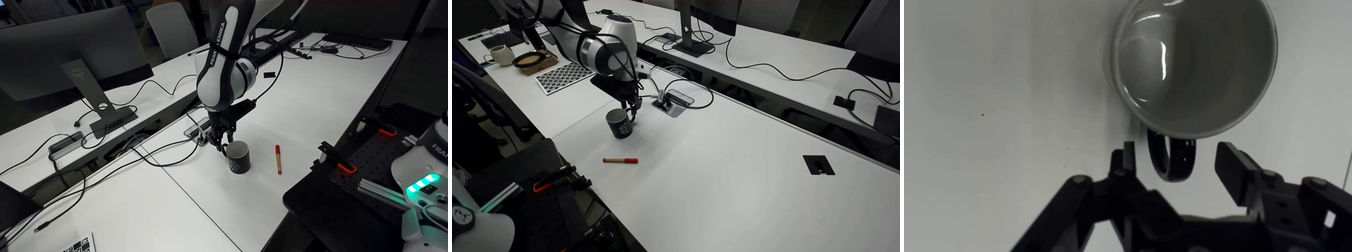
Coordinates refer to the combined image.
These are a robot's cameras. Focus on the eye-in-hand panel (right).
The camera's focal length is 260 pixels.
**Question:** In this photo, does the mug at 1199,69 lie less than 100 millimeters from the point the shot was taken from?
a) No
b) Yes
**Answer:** a

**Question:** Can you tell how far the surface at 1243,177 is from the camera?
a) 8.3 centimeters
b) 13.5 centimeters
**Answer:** b

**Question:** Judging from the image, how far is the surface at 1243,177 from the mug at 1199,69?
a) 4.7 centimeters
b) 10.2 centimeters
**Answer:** b

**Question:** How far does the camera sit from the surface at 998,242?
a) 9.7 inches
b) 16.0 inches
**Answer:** a

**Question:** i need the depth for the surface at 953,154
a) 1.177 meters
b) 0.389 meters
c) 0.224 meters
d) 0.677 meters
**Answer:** c

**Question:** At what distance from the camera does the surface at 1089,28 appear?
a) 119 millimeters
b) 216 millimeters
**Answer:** b

